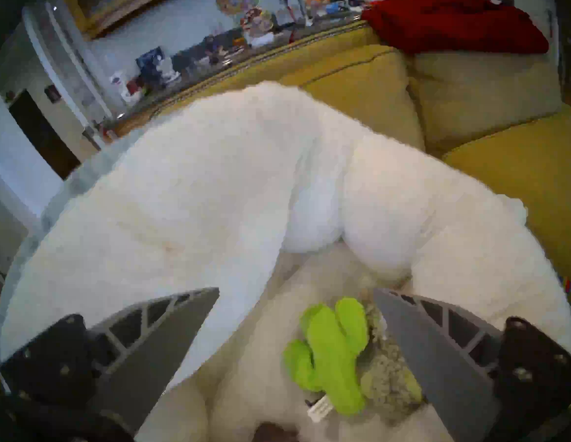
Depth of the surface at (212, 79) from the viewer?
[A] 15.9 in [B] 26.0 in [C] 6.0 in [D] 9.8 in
[B] 26.0 in
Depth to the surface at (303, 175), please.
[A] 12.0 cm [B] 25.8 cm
[B] 25.8 cm
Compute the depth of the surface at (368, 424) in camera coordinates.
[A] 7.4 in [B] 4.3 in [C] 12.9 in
[A] 7.4 in
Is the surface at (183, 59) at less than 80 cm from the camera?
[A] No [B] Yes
[A] No
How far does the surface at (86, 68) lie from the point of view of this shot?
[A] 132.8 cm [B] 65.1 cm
[A] 132.8 cm
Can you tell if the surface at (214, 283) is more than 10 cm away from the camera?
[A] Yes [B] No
[A] Yes
